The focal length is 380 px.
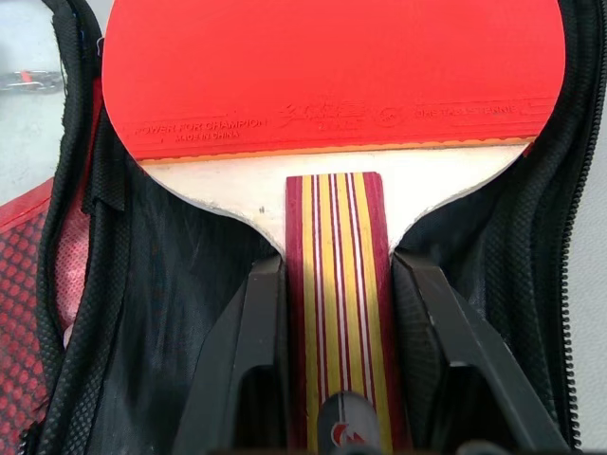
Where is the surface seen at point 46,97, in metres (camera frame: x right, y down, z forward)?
(-0.111, -0.057, 0.160)

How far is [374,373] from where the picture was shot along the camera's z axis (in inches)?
2.98

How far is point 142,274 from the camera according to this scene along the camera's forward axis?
4.62 inches

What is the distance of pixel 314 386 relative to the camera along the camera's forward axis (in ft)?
0.25

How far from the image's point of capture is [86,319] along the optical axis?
10.9 centimetres

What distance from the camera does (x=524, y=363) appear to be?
0.10 meters

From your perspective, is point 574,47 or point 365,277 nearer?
point 365,277

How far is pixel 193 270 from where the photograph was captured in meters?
0.12

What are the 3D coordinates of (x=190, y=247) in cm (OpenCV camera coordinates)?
(-3.5, 0.6, 11.7)

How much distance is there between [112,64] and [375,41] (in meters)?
0.08

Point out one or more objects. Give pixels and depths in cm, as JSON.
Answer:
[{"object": "table tennis paddle", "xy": [331, 67], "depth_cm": 11.2}]

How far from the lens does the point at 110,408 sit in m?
0.10

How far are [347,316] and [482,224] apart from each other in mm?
59

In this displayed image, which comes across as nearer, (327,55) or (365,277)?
(365,277)

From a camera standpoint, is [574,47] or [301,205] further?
[574,47]

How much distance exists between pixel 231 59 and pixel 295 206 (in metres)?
0.05

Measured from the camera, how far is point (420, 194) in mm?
99

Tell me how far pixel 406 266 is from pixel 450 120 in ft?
0.17
